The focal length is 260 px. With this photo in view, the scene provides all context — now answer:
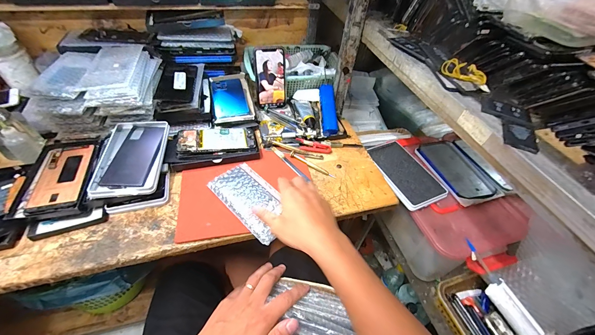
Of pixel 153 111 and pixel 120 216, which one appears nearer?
pixel 120 216

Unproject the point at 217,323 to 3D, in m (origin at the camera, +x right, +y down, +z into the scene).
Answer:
(-0.105, 0.206, 0.349)

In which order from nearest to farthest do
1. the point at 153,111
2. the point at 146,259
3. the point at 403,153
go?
the point at 146,259
the point at 153,111
the point at 403,153

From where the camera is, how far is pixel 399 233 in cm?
62.7

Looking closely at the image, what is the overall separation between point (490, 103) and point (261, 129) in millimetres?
448

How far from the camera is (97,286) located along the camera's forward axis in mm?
646

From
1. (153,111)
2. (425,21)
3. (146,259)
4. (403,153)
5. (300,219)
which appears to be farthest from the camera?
(403,153)

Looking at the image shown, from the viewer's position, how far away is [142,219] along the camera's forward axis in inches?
18.00

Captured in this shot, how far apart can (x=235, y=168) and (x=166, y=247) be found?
0.612 ft

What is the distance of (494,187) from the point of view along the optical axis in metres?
0.563

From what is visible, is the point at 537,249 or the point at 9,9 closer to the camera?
the point at 537,249

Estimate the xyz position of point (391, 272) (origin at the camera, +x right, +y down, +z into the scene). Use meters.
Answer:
(0.328, 0.365, 0.919)

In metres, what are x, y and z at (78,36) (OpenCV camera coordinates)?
(-0.501, -0.300, 0.602)

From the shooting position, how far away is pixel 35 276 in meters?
0.381

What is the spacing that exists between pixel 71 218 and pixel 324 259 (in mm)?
421

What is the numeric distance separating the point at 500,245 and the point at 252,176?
1.630ft

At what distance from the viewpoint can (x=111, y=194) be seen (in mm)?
431

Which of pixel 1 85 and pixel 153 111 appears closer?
pixel 153 111

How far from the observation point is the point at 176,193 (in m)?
0.499

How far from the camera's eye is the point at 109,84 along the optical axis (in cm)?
49.5

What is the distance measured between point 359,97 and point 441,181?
16.59 inches

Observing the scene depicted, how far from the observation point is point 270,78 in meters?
0.652

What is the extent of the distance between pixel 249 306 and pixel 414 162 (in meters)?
0.472
